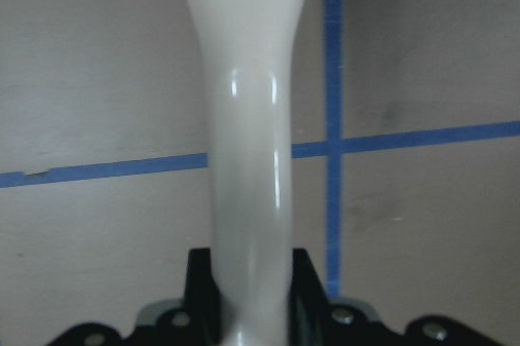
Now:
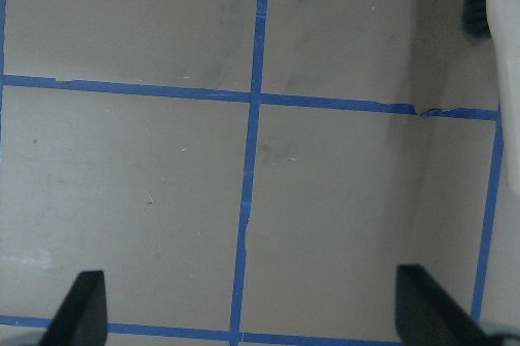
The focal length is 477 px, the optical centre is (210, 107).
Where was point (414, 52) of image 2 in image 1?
out of view
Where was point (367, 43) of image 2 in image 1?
[512, 35]
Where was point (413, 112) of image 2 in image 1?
out of view
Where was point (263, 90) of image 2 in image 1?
[345, 136]
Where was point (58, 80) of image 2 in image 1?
[27, 174]
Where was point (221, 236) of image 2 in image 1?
hidden
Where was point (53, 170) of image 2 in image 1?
[58, 285]
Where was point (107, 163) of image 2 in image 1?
[129, 266]
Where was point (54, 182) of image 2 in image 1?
[64, 297]
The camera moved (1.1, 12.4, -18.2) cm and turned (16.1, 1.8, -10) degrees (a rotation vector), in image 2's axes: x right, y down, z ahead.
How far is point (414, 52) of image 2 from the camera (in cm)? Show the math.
In image 1: out of view, so can't triangulate
Depth ~ 45.0 cm
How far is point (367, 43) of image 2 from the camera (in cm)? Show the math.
In image 1: (512, 35)
Lens distortion: small
Without the rotation = (512, 35) rotated by (-16.1, -1.8, 10) degrees = (491, 222)
Parallax in y = 222 - 43 = 179 px
Pixels from centre = 222 - 107 = 115 px
Depth = (focal length * move down - pixels from centre * move ahead) / parallax = (477 * 12.4 - 115 * (-18.2)) / 179 = (5914.8 - (-2093)) / 179 = 8007.8 / 179 = 44.7 cm
